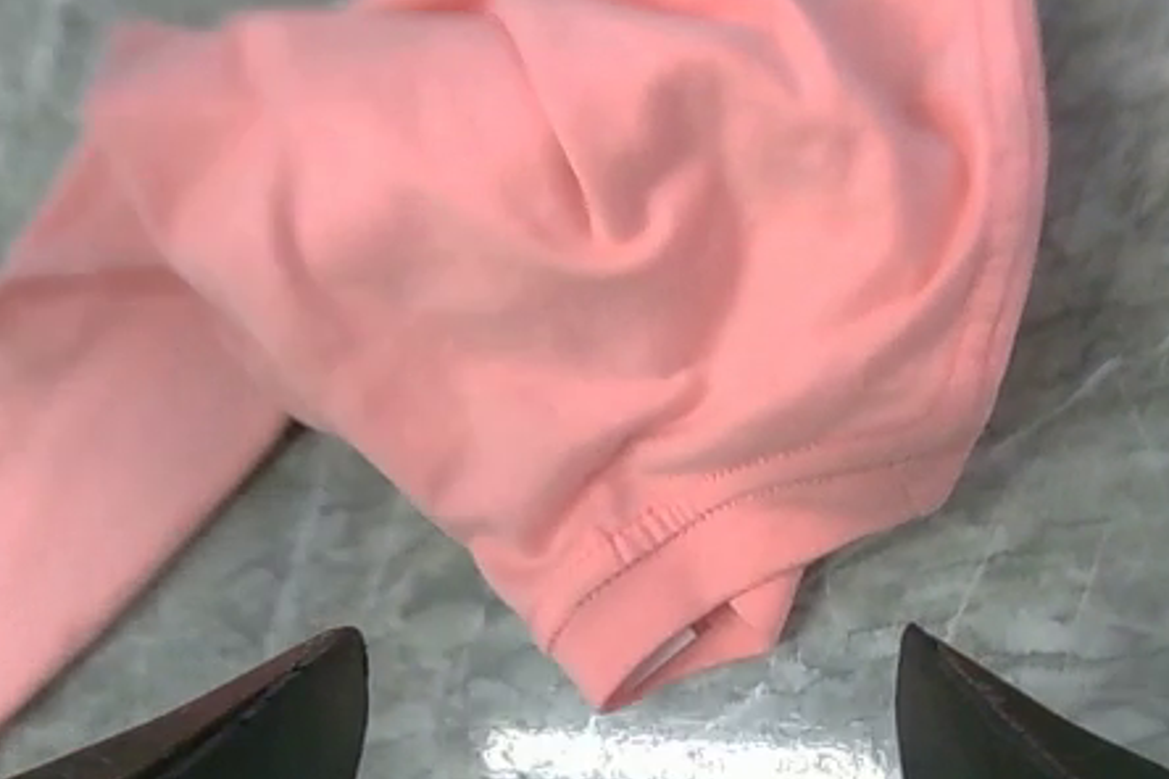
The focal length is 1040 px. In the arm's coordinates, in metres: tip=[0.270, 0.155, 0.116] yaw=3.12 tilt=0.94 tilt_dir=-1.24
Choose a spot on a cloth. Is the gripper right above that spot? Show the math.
Cloth: at (633, 232)
Where the gripper would land: (829, 606)
Gap right in the picture ≈ -0.020 m
Gap up in the picture ≈ 0.073 m
Picture right, in the arm's axes = (cos(yaw), sin(yaw)) = (cos(3.12), sin(3.12)) = (-1.000, 0.022)
Picture up, in the arm's axes = (-sin(yaw), cos(yaw)) = (-0.022, -1.000)
Move = gap right × picture right + gap up × picture up = -0.020 × (-1.000, 0.022) + 0.073 × (-0.022, -1.000) = (0.018, -0.073) m
Target = tip + move = (0.270, 0.155) + (0.018, -0.073) = (0.288, 0.082) m
Length of the move = √(0.018² + (-0.073)²) = 0.075 m
Lined up (within 0.02 m)? 0.075 ≥ 0.02, so no
